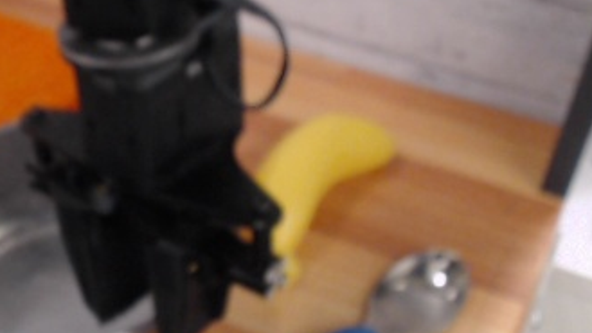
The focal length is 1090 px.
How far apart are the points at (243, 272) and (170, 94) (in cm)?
5.6
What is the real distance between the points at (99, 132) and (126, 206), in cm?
3.2
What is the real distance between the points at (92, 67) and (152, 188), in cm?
4.3
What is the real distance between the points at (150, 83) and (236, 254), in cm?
5.7
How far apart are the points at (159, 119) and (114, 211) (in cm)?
4.8
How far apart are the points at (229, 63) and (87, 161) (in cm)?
5.2
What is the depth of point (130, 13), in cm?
29.3
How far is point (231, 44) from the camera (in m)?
0.327
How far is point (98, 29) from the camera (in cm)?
30.1
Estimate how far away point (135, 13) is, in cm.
29.2
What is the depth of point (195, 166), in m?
0.328
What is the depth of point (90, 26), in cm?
30.1
